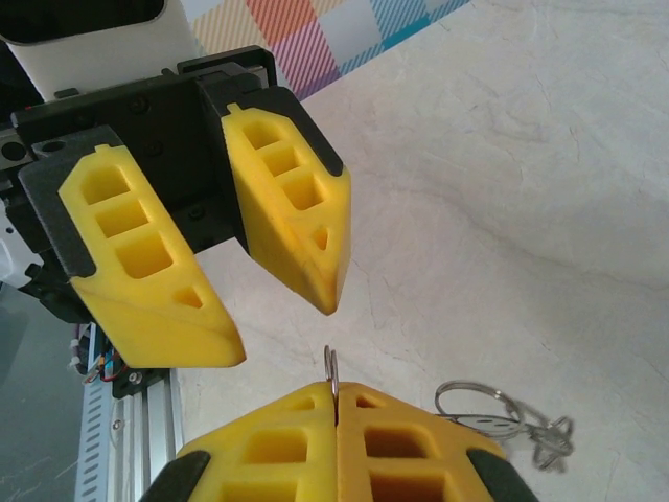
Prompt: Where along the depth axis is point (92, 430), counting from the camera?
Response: It's roughly 44.7 centimeters from the lens.

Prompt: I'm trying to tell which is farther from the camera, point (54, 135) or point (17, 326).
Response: The more distant is point (17, 326).

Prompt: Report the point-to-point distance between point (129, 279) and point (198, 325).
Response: They're about 1.9 centimeters apart.

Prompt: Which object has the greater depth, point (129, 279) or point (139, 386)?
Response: Point (139, 386) sits farther back.

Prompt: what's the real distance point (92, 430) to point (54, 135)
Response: Close to 43.9 centimeters.

